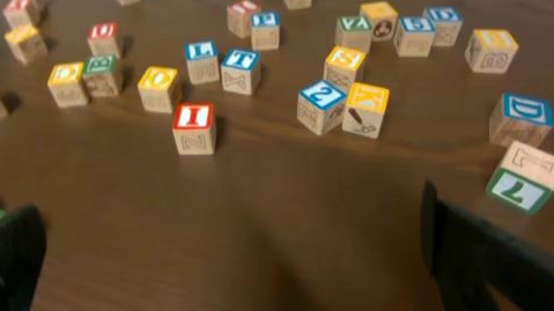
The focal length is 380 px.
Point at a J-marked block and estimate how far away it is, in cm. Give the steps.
Location: (492, 49)
Opposite edges: (490, 72), (492, 30)
Span in pixels = √((492 - 490)² + (72 - 30)²) = 42 px
Actual span ≈ 4.1 cm
Depth = focal length × actual span / span in pixels = 380 × 4.1 / 42 = 37.1 cm
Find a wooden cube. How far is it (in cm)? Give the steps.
Location: (523, 183)
Opposite edges: (512, 204), (539, 151)
Span in pixels = √((539 - 512)² + (204 - 151)²) = 59 px
Actual span ≈ 4.0 cm
Depth = focal length × actual span / span in pixels = 380 × 4.0 / 59 = 25.8 cm
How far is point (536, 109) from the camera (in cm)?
28.4
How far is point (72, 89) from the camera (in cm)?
35.4
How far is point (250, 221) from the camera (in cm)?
26.3
